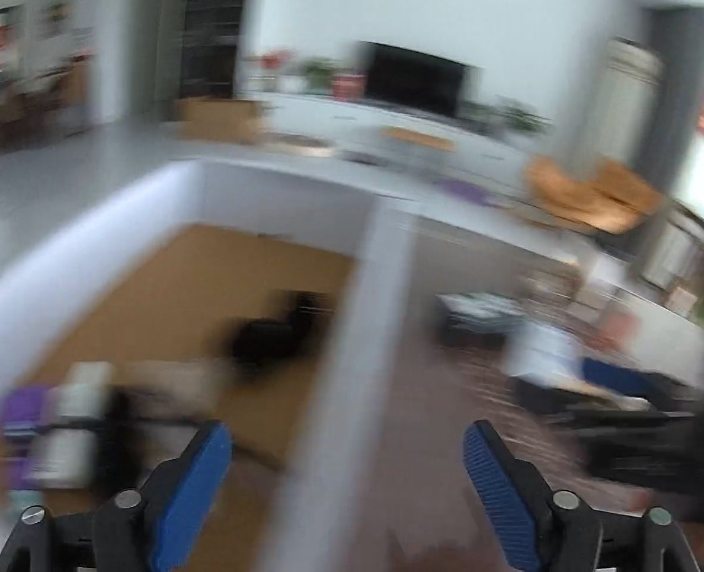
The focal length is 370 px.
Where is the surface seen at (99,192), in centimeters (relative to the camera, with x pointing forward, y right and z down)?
(179.6, -152.8, -62.3)

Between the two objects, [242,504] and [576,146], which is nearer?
[242,504]

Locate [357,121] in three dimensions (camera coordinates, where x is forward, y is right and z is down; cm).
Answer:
(267.3, 4.4, -129.8)

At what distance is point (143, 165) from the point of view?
215.7 centimetres

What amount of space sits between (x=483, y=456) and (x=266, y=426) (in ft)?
0.684

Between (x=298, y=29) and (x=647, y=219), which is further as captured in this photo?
(x=298, y=29)

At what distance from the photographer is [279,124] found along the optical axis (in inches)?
109.83

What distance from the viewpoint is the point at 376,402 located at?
309 millimetres

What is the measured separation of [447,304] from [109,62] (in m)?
4.378

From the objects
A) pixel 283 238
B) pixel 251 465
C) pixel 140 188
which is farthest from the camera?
pixel 283 238

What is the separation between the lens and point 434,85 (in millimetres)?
2547

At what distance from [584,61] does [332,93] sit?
7.089 feet

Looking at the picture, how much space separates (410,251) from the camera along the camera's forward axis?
0.549 metres

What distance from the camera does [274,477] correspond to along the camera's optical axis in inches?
9.09

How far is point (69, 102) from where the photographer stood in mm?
2572

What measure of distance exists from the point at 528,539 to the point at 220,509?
21.4cm

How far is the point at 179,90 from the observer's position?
2791 mm
